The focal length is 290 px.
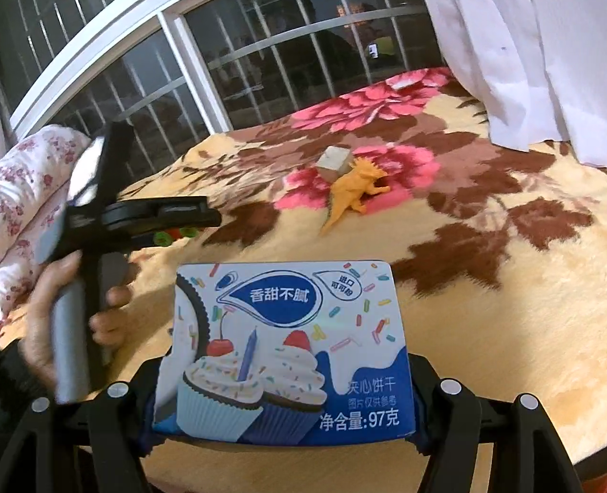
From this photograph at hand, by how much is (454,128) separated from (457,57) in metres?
0.129

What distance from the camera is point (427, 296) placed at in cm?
15.8

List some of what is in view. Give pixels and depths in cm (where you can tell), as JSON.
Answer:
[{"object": "blue biscuit box", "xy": [285, 355], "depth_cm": 7.3}, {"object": "rolled flowery quilt", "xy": [1, 221]}]

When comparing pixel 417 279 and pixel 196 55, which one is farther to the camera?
pixel 196 55

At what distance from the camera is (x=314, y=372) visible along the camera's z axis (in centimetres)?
7.0

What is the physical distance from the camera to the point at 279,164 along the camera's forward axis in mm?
470

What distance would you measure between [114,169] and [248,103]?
0.678 m

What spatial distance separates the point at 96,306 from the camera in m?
0.168

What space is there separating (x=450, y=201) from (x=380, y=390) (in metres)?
0.250

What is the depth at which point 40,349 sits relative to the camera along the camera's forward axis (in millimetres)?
130

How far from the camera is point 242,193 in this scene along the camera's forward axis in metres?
0.416

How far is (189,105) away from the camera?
30.30 inches

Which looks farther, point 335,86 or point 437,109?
point 335,86

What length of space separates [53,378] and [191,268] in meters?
0.159

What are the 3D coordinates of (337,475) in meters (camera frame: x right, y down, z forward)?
(0.017, 0.100, 0.100)

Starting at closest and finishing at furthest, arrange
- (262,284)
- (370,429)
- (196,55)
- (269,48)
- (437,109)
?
(370,429), (262,284), (437,109), (196,55), (269,48)

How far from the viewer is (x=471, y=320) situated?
13.1 cm

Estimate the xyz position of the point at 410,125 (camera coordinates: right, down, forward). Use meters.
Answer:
(0.179, -0.201, 0.437)
